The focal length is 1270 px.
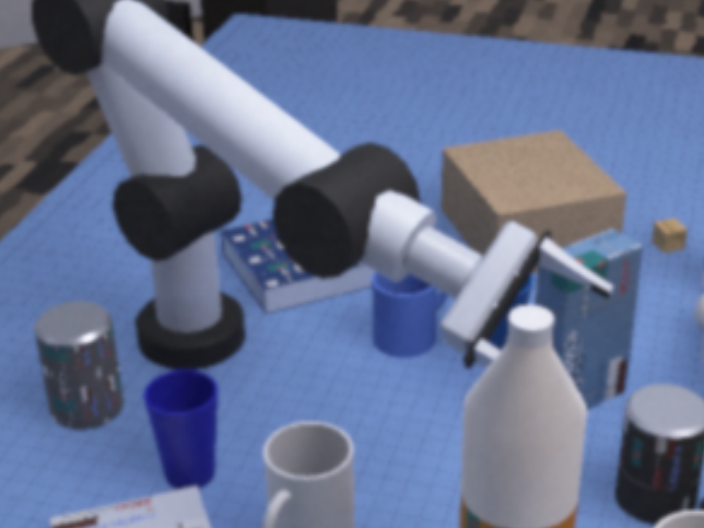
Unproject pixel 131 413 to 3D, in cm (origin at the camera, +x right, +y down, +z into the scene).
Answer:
(-22.3, 15.1, 128.7)

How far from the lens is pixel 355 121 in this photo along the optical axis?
1868mm

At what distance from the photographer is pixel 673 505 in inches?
43.80

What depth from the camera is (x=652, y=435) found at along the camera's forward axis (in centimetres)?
107.8

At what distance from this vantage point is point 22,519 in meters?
1.157

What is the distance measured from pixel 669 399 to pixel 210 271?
1.613 feet

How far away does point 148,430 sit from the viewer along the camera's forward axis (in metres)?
1.263

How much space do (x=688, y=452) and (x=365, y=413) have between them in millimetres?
339

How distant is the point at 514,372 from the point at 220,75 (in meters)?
0.447

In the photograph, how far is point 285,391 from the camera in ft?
4.306

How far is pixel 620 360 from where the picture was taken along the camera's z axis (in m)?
1.270

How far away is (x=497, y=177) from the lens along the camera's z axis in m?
1.519

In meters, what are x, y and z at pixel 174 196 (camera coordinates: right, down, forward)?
(-0.173, -0.066, 1.251)
